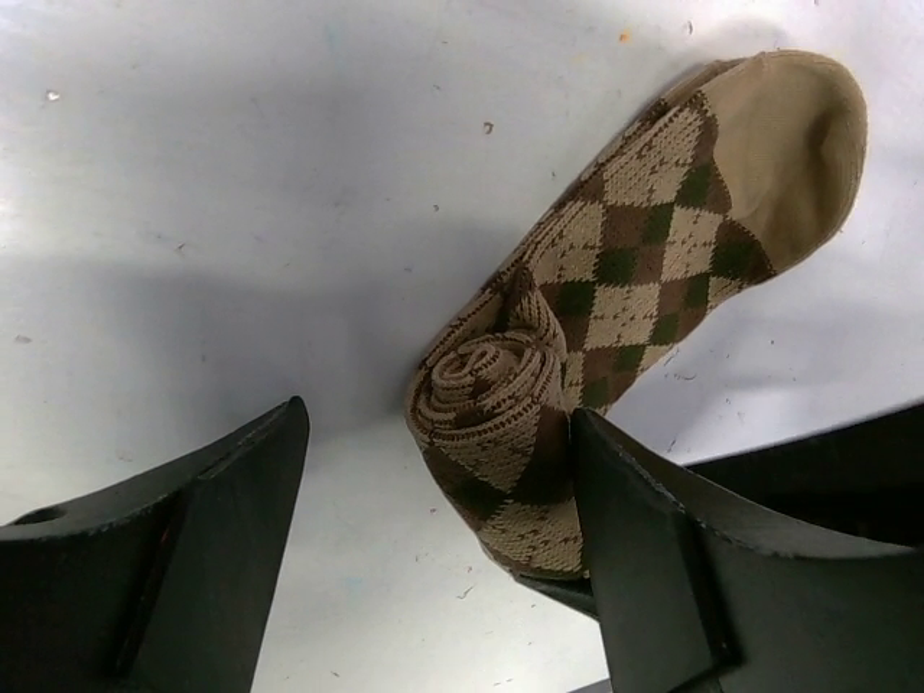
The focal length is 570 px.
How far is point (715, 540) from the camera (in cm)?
6.6
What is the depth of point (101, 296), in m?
0.116
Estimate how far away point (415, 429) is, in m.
0.149
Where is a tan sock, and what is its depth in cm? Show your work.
Position in the image: (732, 179)
Edge pixels: (464, 517), (807, 54)
Apparent size = √((807 − 464)² + (517 − 54)²) = 576 px
Physical size ≈ 16.1 cm
Depth = focal length × physical size / apparent size = 570 × 16.1 / 576 = 15.9 cm
